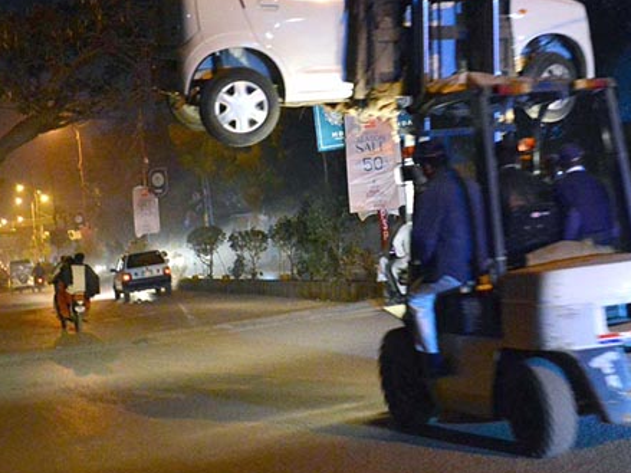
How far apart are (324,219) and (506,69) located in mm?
14526

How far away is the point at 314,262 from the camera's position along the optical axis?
26833 mm

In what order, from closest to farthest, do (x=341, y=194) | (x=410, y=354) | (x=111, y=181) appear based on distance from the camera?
(x=410, y=354)
(x=341, y=194)
(x=111, y=181)

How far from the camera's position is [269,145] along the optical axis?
42.4 metres

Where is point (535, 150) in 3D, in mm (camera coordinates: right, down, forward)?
(1822, -715, 8826)

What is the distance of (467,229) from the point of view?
24.8ft

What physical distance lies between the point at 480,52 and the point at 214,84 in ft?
9.69

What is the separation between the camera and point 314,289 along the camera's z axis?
2623 centimetres

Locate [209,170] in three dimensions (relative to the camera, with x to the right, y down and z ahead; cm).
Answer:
(-408, -255, 4176)

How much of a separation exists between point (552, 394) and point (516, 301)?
0.64 meters

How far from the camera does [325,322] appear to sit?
20.1 m

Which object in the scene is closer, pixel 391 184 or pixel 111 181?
pixel 391 184

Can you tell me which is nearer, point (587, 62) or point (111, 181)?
point (587, 62)

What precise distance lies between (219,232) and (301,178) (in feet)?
13.4

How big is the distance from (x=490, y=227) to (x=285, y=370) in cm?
649

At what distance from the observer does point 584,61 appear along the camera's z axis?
1322 cm

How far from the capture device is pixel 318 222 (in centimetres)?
2638

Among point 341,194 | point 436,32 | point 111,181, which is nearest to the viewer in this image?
point 436,32

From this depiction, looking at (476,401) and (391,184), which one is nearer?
(476,401)

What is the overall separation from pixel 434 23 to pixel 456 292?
4692mm

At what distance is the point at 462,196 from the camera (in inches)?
298

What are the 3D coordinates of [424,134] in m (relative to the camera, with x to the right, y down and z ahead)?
(0.93, -0.87, 9.16)

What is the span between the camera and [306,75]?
11725 mm
